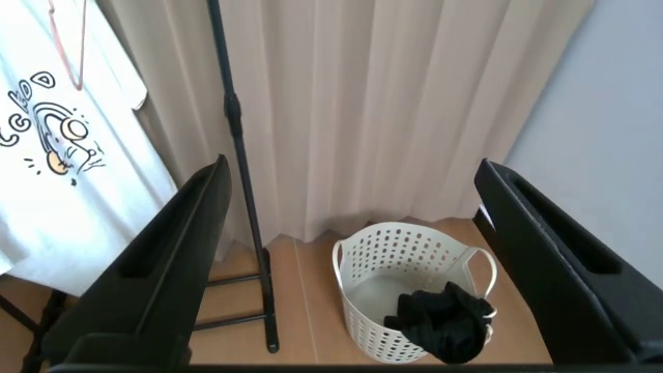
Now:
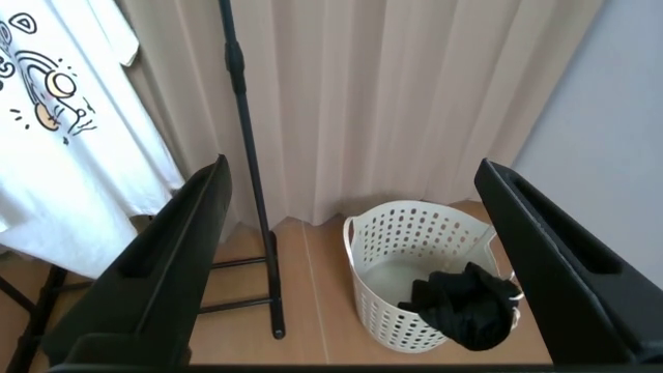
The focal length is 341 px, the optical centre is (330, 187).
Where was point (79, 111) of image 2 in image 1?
[90, 151]
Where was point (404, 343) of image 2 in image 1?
[390, 356]
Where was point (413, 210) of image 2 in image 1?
[398, 231]
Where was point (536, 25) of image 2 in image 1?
[507, 64]
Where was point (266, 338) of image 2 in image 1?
[261, 352]
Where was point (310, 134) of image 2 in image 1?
[301, 161]
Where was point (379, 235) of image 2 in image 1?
[367, 254]
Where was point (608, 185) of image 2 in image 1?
[574, 209]
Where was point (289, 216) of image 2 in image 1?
[282, 233]
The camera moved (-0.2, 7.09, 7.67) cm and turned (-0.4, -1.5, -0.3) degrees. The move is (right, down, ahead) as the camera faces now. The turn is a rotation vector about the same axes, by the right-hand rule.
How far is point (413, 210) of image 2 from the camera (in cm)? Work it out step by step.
Match in image 1: (398, 231)
Lens distortion: small
Corrected for the turn = (398, 231) rotated by (0.4, 1.5, 0.3) degrees = (407, 229)
Disparity in y = 229 - 210 = 19 px
Pixels from centre = 229 - 187 = 42 px
Depth = (focal length * move down - pixels from centre * move ahead) / disparity = (341 * 7.09 - 42 * 7.67) / 19 = (2417.69 - 322.14) / 19 = 2095.55 / 19 = 110.3 cm
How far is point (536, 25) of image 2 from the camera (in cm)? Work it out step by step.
Match in image 1: (507, 64)
Lens distortion: small
Corrected for the turn = (507, 64) rotated by (0.4, 1.5, 0.3) degrees = (520, 61)
Disparity in y = 61 - 25 = 36 px
Pixels from centre = 61 - 187 = -126 px
Depth = (focal length * move down - pixels from centre * move ahead) / disparity = (341 * 7.09 - (-126) * 7.67) / 36 = (2417.69 - (-966.42)) / 36 = 3384.11 / 36 = 94.0 cm
